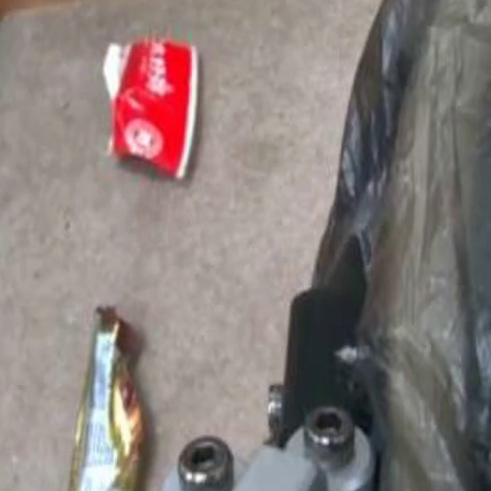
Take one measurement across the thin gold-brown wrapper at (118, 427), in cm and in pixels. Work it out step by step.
Actual span ≈ 6.6 cm
Edge pixels: (76, 423), (145, 431)
Span in the image = √((145 − 76)² + (431 − 423)²) = 69 px
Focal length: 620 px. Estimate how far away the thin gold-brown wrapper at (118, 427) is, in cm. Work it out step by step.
Distance from the camera = focal length × actual span / span in the image = 620 × 6.6 / 69 = 59.3 cm
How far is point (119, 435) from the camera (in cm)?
55.4
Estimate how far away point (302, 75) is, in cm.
76.1
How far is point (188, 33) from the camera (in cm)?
82.6
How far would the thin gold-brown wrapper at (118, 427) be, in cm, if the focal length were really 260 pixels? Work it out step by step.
Distance from the camera = focal length × actual span / span in the image = 260 × 6.6 / 69 = 24.9 cm
